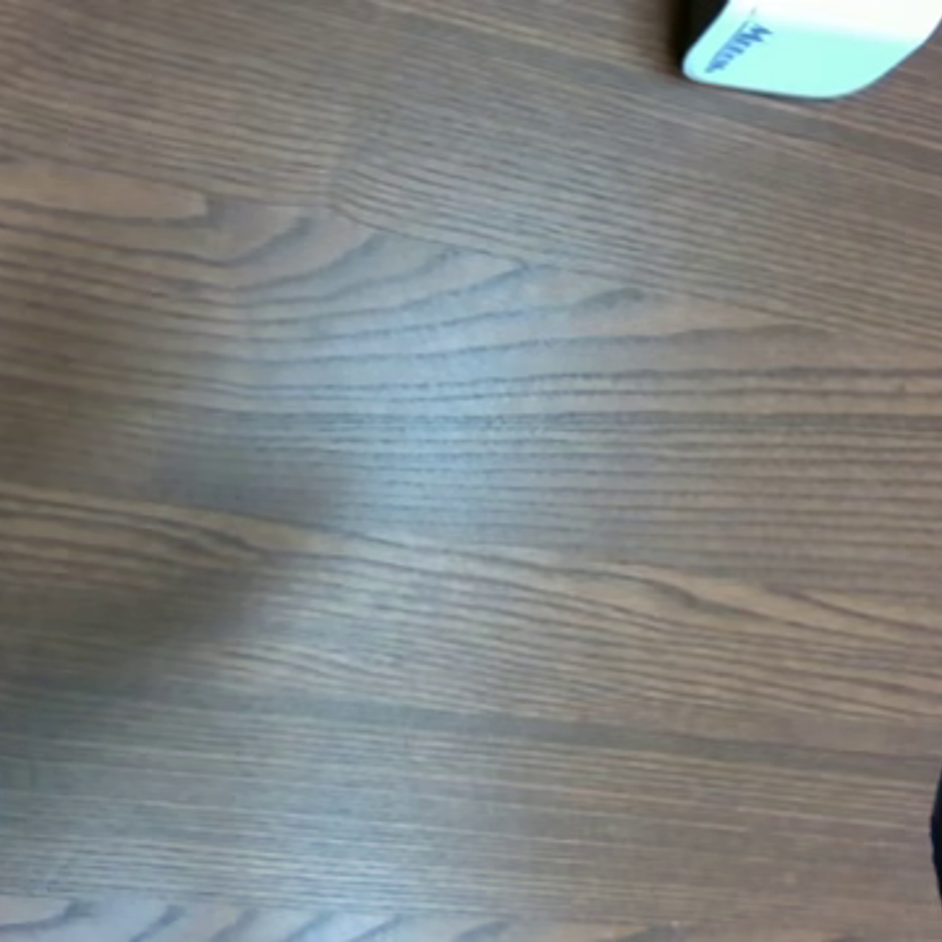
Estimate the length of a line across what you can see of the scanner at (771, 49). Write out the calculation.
True size ≈ 9.9 cm
Edge pixels: (663, 49), (919, 49)
Apparent size = 919 - 663 = 256 px
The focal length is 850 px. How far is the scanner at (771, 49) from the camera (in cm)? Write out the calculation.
Distance from the camera = focal length × true size / apparent size = 850 × 9.9 / 256 = 32.9 cm
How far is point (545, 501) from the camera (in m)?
0.365
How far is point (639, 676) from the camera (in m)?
0.379
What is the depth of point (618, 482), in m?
0.372
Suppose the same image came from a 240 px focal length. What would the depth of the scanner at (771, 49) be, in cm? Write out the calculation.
Distance from the camera = focal length × true size / apparent size = 240 × 9.9 / 256 = 9.3 cm
